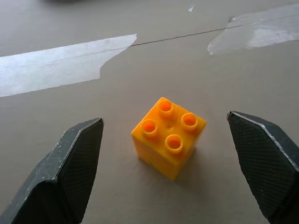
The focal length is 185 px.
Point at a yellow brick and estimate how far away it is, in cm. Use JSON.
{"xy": [168, 137], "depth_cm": 9.8}
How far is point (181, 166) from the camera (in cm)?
11.0
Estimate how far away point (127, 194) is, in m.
0.113
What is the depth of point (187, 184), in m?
0.115
